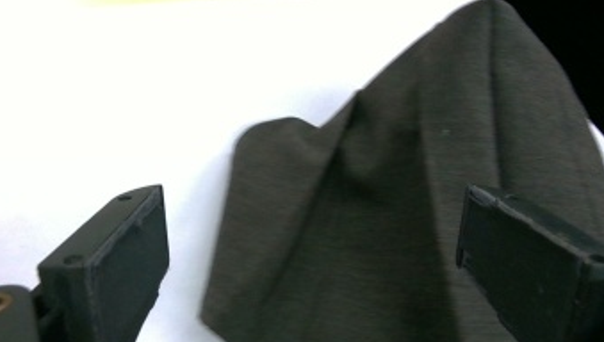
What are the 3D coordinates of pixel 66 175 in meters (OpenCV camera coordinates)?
(-0.141, 0.003, 0.223)

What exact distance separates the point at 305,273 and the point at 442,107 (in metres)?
0.10

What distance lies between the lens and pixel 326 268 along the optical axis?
0.20 meters

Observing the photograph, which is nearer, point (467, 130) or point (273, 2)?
point (467, 130)

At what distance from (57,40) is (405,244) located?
27.1cm

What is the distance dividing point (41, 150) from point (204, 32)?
0.535 feet

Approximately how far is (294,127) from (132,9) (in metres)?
0.17

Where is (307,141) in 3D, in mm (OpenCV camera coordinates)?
(3, -19, 246)

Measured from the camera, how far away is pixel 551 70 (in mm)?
182

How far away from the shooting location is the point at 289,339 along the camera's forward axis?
0.18 m

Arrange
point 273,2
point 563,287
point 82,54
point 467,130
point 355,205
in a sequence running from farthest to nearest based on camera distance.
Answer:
point 273,2 > point 82,54 > point 355,205 > point 467,130 > point 563,287

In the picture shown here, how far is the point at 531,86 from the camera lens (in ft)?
0.57

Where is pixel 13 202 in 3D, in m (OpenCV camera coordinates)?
(-0.161, 0.017, 0.205)

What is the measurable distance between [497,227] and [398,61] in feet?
0.51

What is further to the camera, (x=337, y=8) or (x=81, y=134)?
(x=337, y=8)

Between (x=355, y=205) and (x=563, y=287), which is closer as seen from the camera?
(x=563, y=287)

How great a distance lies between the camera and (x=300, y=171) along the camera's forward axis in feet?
0.73

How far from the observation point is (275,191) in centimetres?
21.8

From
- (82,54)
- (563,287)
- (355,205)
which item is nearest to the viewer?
(563,287)

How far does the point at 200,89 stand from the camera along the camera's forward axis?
29.4 cm

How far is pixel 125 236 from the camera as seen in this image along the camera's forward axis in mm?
73

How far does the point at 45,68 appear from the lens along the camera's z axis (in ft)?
0.83

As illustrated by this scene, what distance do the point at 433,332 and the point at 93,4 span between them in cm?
35.0
